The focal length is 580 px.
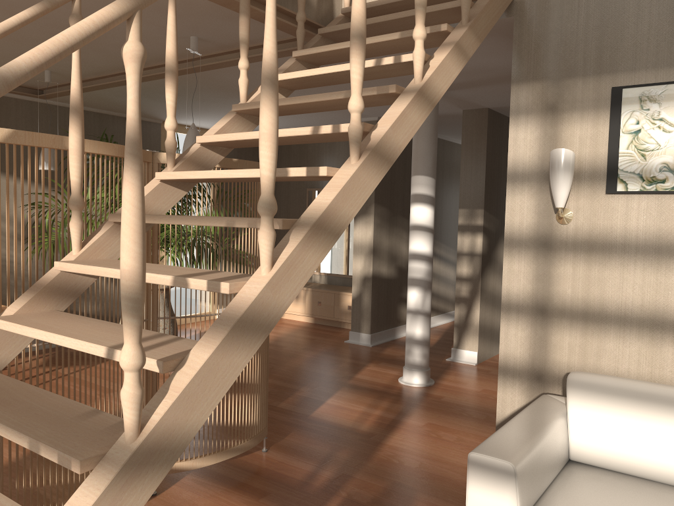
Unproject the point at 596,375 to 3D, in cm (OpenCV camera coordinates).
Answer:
(108, 51, 243)

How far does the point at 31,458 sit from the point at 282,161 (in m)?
6.41

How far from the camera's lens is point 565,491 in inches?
83.4

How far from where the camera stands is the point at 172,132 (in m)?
2.43

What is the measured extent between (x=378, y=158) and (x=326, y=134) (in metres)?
0.26

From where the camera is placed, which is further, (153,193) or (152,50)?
(152,50)

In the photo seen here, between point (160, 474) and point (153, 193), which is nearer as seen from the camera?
point (160, 474)

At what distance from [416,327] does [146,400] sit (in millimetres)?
2548

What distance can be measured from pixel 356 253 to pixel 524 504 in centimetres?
444

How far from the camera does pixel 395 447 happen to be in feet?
11.5

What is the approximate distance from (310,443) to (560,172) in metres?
2.09

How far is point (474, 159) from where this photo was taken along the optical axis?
18.0 feet

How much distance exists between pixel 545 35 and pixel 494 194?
9.38 feet

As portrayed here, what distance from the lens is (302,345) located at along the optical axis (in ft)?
20.1

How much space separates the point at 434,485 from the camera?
9.84ft

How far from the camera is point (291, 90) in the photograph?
300cm

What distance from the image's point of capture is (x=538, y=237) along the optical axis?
9.61ft

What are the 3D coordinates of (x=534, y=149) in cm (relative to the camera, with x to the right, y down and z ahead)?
(99, -52, 292)

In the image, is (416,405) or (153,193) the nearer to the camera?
(153,193)

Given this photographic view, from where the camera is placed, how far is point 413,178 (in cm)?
474

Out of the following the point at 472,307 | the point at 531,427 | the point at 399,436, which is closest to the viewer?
the point at 531,427

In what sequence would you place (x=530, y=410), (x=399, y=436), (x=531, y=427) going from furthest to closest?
1. (x=399, y=436)
2. (x=530, y=410)
3. (x=531, y=427)

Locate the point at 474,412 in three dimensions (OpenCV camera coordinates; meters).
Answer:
(0.98, 1.14, 4.15)
